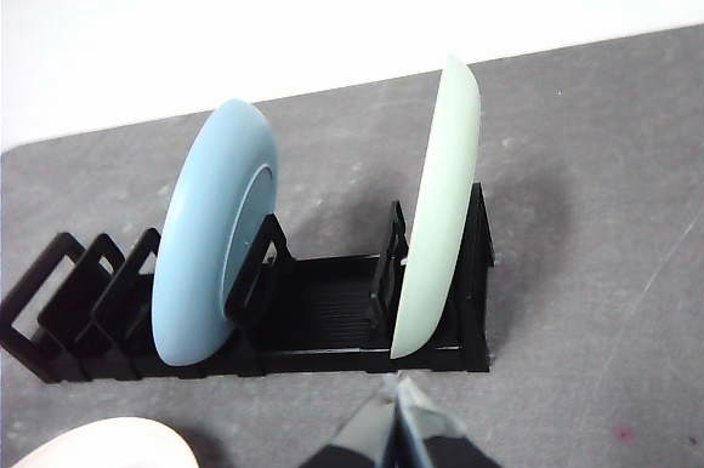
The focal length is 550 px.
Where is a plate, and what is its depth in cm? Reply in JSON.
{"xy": [222, 200], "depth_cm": 33.3}
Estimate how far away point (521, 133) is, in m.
0.58
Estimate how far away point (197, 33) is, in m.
0.75
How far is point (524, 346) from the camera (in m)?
0.40
